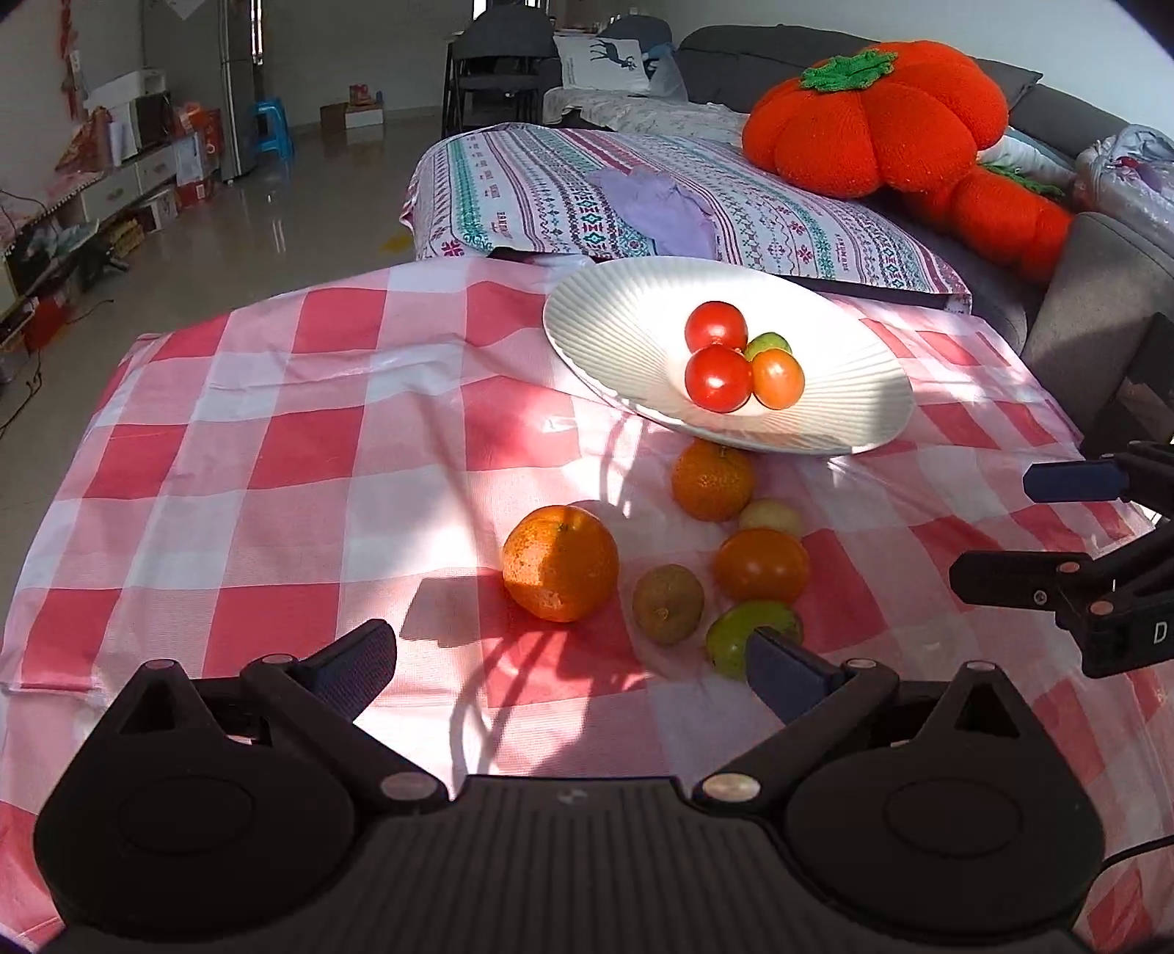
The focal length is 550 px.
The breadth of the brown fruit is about 3 centimeters.
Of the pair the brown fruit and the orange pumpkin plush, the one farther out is the orange pumpkin plush.
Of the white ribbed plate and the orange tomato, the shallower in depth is the orange tomato.
